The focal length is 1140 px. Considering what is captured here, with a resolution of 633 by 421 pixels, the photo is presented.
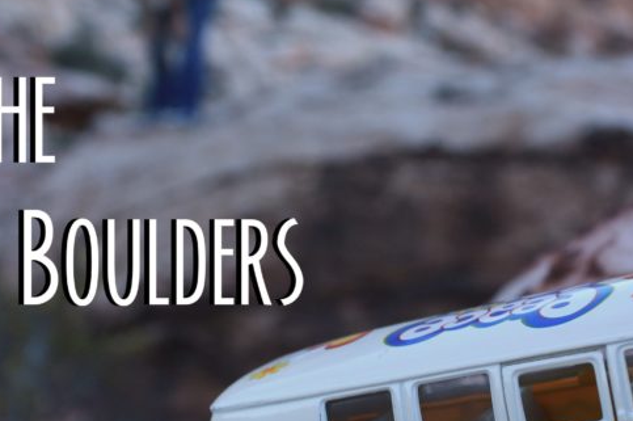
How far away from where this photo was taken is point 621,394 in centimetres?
323

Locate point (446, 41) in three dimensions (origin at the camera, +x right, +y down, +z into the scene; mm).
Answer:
(3123, -4056, 27836)

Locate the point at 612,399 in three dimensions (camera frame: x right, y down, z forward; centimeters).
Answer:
(85, 54, 325)

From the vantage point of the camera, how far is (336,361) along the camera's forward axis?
373cm

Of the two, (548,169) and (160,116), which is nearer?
(548,169)

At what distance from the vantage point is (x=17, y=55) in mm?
19950

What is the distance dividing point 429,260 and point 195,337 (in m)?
2.18

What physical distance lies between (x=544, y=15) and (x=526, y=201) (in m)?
24.3

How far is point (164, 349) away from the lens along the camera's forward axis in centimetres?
1020

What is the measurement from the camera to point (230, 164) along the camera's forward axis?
32.4ft

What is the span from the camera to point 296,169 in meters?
9.64

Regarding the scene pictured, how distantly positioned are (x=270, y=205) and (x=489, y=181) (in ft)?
6.08

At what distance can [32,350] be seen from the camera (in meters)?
8.94

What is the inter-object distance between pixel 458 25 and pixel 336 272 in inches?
801

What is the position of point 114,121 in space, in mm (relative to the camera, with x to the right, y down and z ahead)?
(-2373, -1043, 13466)

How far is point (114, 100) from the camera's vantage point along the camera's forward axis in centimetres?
1646

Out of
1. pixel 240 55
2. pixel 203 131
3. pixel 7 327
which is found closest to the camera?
pixel 7 327

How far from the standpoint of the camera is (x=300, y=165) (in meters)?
9.66

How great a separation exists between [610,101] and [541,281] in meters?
5.20

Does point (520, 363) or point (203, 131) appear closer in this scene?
point (520, 363)

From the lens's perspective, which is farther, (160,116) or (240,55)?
(240,55)

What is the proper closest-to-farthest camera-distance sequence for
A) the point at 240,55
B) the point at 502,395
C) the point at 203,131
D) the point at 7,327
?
the point at 502,395 < the point at 7,327 < the point at 203,131 < the point at 240,55

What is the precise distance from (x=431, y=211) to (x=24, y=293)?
135 inches
